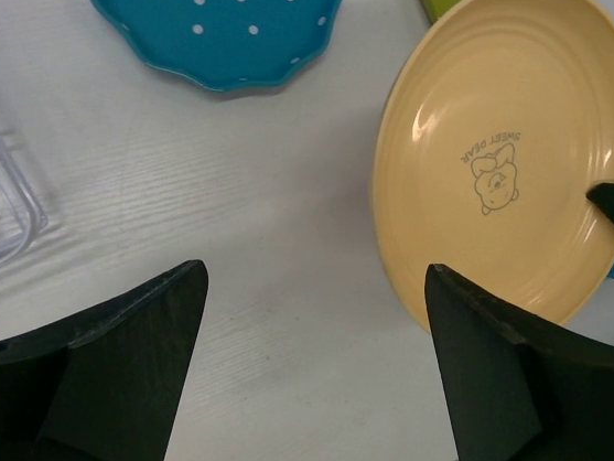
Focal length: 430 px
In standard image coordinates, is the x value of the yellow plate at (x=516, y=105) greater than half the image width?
yes

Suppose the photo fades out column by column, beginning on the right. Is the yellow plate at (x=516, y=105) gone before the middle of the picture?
yes

